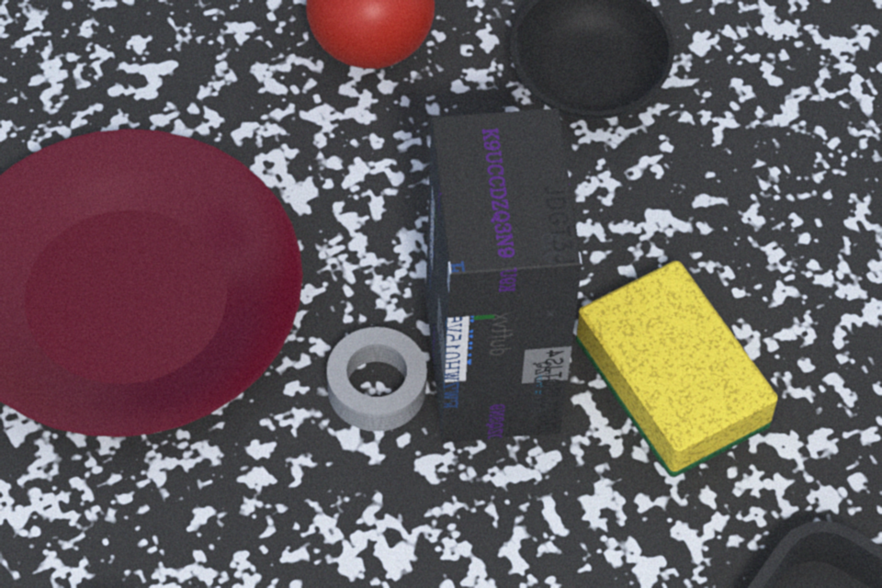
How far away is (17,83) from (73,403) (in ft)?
0.718

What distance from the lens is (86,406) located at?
1.405 m

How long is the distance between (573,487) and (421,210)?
18.8 centimetres

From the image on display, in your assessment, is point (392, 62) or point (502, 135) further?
point (392, 62)

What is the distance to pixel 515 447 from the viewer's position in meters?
1.413

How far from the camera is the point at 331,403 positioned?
1.423 meters

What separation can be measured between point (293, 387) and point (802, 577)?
28.6cm

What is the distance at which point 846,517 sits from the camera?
1.396 metres

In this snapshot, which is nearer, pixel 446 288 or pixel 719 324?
pixel 446 288

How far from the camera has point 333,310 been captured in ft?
4.766

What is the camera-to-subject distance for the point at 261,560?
1376 mm

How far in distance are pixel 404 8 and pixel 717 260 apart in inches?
8.73

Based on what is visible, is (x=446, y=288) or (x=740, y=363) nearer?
(x=446, y=288)

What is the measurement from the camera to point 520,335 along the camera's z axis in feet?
4.337

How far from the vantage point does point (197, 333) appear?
143.9 centimetres

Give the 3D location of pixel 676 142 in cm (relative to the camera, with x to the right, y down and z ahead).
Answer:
(13.3, -8.5, 151.3)

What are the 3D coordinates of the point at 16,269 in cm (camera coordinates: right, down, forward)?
(-23.0, -1.3, 145.4)
